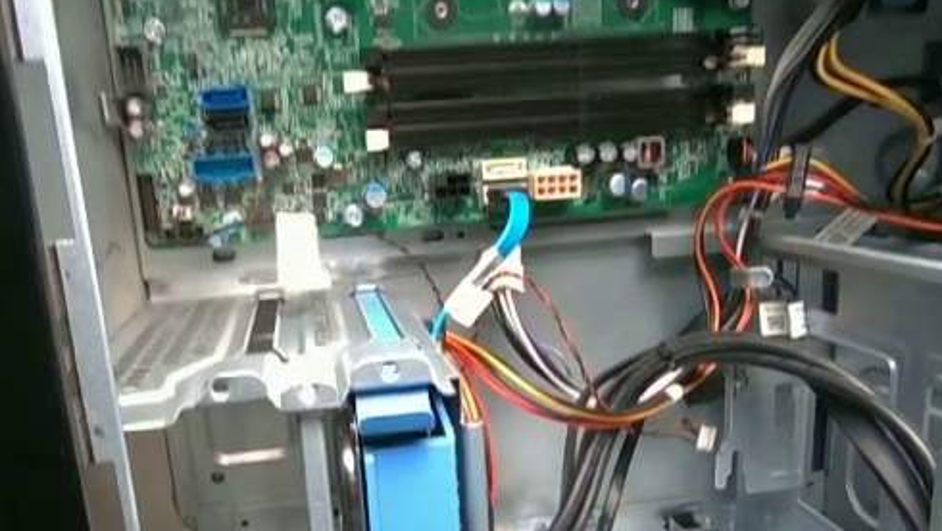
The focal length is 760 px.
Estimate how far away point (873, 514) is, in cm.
33.0
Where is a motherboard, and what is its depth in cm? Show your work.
Position in the image: (370, 41)
Endpoints: (114, 51), (749, 13)
Apparent span = √((749 − 114)² + (51 − 13)²) = 636 px
True span ≈ 24.8 cm
Depth = focal length × true span ÷ apparent span = 760 × 24.8 ÷ 636 = 29.6 cm
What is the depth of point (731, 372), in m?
0.291
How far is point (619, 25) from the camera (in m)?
0.301
